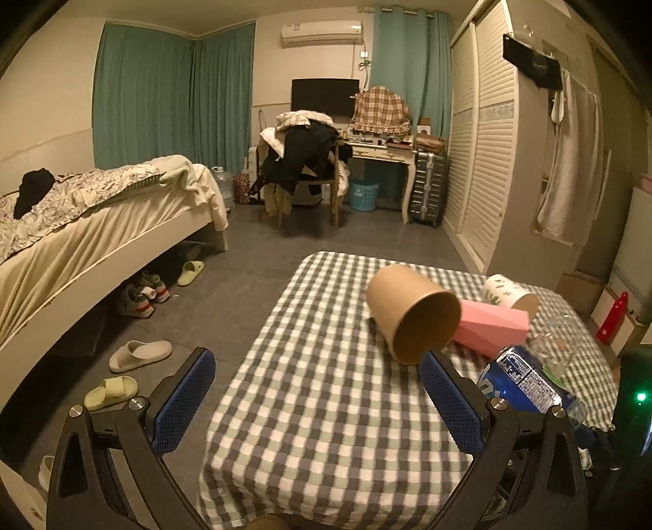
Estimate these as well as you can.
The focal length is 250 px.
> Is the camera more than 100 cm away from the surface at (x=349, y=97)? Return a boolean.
true
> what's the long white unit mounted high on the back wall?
an air conditioner
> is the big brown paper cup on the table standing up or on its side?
It's lying on its side.
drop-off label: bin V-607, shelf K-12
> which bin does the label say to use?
The label says bin V-607.
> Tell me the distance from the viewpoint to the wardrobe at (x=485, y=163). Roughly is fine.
129 cm
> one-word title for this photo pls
Bedroom
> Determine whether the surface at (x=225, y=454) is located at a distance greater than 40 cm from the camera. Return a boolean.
false
